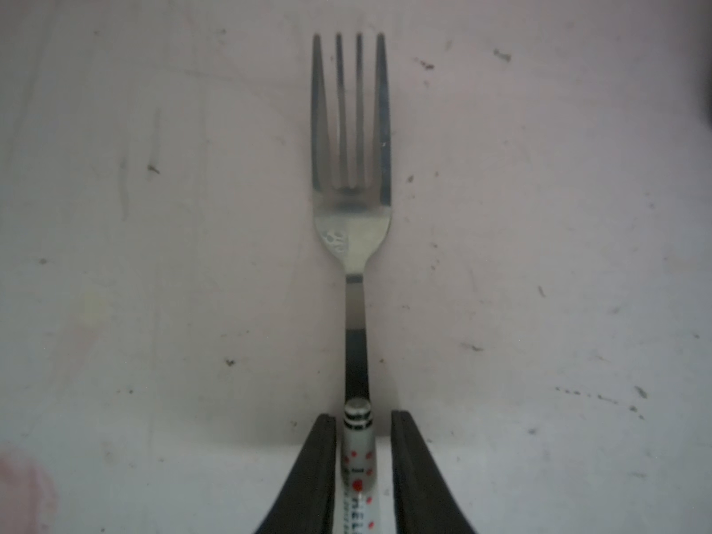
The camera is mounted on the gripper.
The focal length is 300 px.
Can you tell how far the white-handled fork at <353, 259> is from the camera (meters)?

0.092 meters

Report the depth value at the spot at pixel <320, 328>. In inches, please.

3.8 inches

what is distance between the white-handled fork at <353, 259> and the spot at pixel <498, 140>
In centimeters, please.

5.5 centimeters

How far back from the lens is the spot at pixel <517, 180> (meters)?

0.090 meters

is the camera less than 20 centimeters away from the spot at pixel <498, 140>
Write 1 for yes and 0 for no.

1

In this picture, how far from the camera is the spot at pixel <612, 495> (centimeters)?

10.4 centimeters

